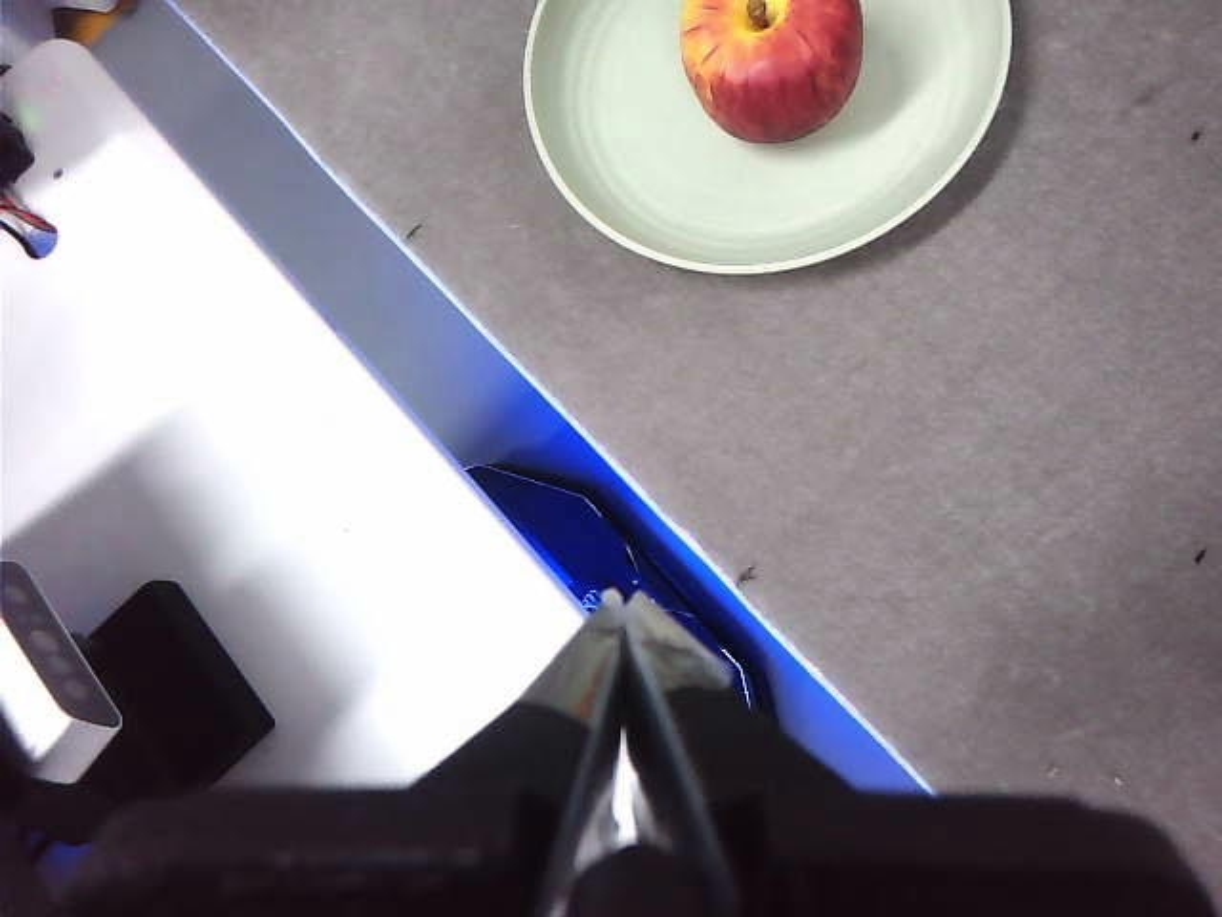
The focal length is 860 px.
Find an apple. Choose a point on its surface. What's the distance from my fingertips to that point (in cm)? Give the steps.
Where the fingertips would meet: pixel (625, 622), depth ≈ 13.4 cm
Apple: pixel (774, 65), depth ≈ 32.0 cm
Forward = object depth − fingertip depth = 32.0 − 13.4 = 18.6 cm
Right of the fingertips ≈ 5.5 cm
Down from the fingertips ≈ -17.0 cm
Straight-line distance = √(forward² + right² + down²) = √(18.6² + 5.5² + (-17.0)²) = 25.8 cm
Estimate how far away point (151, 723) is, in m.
0.368
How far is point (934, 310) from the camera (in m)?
0.348
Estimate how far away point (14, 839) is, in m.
0.303
